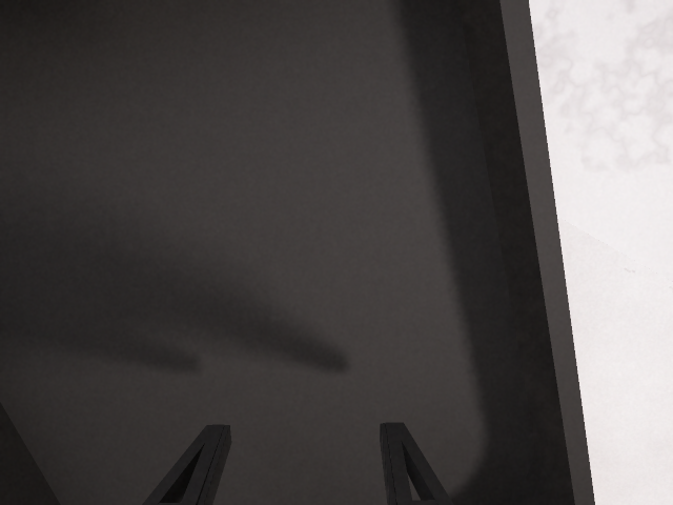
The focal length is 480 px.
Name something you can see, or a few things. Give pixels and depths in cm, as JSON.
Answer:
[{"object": "tray", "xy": [281, 251], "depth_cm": 13.7}]

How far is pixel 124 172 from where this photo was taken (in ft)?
0.43

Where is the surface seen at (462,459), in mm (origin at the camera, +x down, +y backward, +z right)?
(68, -159, 41)

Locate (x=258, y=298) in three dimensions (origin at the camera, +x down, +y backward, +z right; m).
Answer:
(0.013, -0.141, -0.023)

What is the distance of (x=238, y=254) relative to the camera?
0.14 m

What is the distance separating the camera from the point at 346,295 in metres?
0.14

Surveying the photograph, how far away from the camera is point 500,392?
150mm

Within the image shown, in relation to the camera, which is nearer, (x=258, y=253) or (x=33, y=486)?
(x=258, y=253)

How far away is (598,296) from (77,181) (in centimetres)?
15.2

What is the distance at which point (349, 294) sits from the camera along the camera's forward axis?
0.461 ft

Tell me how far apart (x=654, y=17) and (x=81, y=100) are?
0.15 metres

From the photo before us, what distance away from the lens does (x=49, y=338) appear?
147mm

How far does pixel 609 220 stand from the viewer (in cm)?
13.6

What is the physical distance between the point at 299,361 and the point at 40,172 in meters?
0.09

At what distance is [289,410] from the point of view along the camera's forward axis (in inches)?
6.06

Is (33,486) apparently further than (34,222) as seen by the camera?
Yes

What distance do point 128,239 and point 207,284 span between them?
0.083 ft
